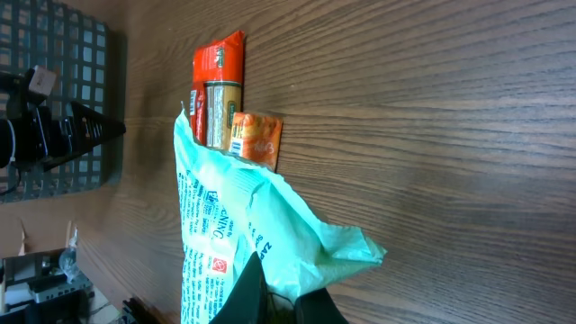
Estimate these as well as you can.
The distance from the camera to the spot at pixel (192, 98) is 37.8 centimetres.
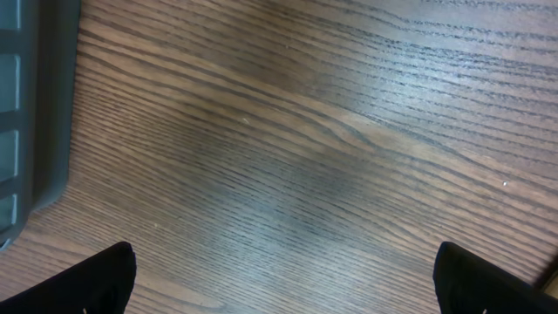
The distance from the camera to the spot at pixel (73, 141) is 18.9 centimetres.
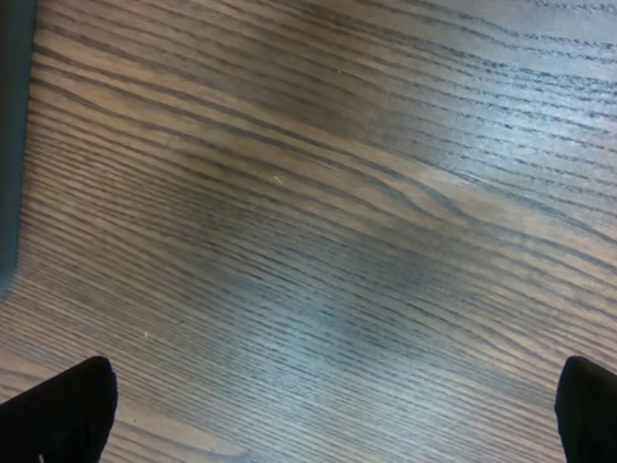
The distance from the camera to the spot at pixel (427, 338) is 17.4 centimetres.
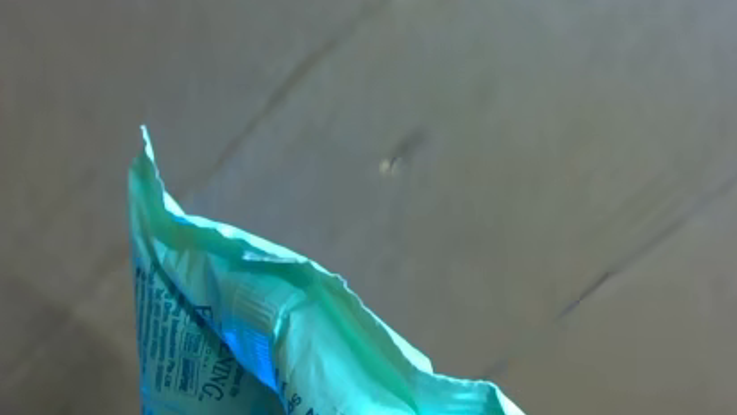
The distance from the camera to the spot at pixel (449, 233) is 22.1 centimetres.
